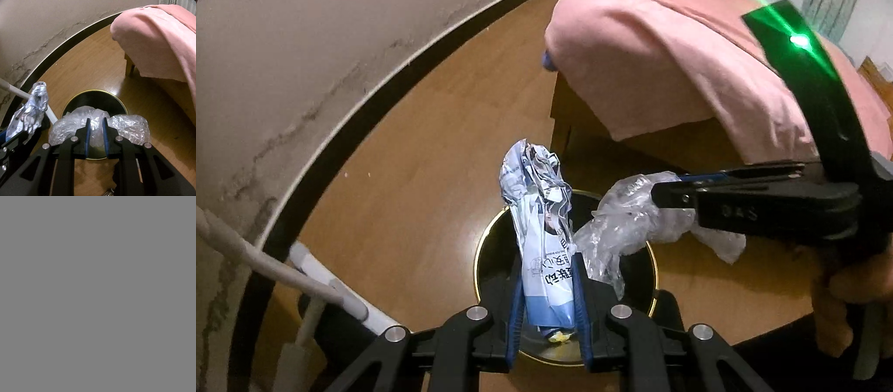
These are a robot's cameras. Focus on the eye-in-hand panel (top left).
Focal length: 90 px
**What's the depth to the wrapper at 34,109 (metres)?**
0.121 m

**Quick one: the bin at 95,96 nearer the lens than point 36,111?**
No

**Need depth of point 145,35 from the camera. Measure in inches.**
7.2 in

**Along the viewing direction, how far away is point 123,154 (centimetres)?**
6.0 cm

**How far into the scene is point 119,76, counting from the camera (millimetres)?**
635 mm

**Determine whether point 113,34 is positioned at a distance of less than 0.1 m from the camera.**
No

